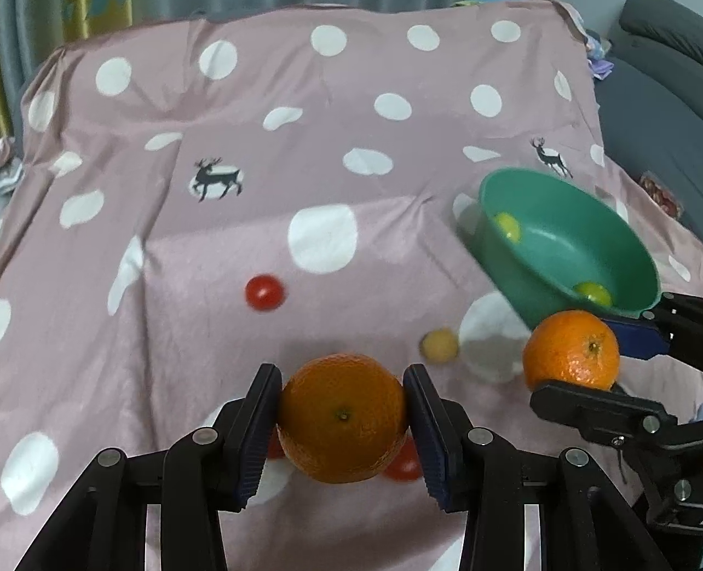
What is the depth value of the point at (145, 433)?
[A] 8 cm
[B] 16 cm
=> B
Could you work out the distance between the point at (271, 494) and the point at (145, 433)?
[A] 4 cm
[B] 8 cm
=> B
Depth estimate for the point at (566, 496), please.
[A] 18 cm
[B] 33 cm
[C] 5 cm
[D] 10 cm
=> C
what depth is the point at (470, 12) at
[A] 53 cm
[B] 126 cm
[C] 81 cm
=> A
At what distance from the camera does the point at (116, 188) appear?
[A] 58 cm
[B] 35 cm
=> B
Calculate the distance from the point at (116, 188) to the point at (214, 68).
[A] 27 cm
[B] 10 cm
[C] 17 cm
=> A
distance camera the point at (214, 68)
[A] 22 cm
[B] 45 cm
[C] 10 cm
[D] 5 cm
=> B
